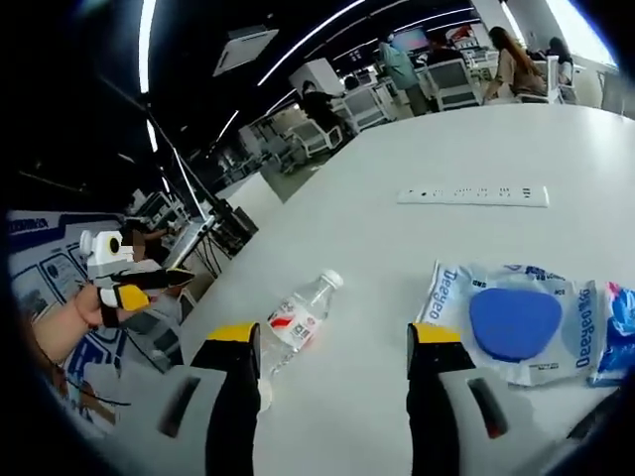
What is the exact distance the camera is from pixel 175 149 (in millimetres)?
510

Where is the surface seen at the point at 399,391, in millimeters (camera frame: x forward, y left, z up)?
(154, -69, -160)

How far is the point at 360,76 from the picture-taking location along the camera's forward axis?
9.195 ft

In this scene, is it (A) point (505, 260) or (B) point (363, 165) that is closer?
(A) point (505, 260)

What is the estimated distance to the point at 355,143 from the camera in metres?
0.891

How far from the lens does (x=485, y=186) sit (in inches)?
11.20

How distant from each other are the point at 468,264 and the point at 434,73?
230.7 cm

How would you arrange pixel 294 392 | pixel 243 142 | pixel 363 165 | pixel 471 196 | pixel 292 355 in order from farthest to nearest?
pixel 243 142 → pixel 363 165 → pixel 471 196 → pixel 292 355 → pixel 294 392

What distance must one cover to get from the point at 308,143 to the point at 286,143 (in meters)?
1.727

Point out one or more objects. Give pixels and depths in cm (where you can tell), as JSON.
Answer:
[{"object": "blue-and-white packet", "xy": [507, 322]}, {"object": "white power strip", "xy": [472, 196], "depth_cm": 28.8}]

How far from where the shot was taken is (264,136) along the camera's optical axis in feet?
15.719

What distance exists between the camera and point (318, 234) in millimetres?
459

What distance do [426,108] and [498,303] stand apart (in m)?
2.789

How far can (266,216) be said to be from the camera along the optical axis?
2063 mm

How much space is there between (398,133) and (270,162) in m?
4.695

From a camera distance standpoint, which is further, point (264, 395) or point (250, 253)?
point (250, 253)

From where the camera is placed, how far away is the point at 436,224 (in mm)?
297

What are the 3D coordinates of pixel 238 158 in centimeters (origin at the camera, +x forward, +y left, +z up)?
(474.0, 231.5, 183.2)
